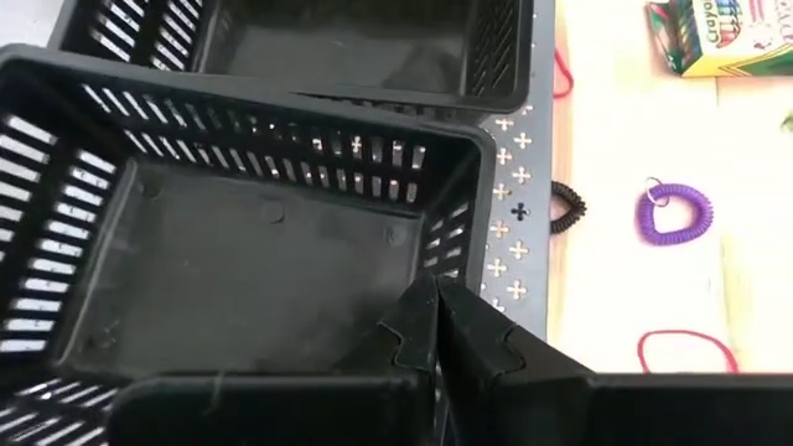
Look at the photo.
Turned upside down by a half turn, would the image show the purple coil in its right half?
no

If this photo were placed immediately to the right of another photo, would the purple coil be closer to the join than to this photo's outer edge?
no

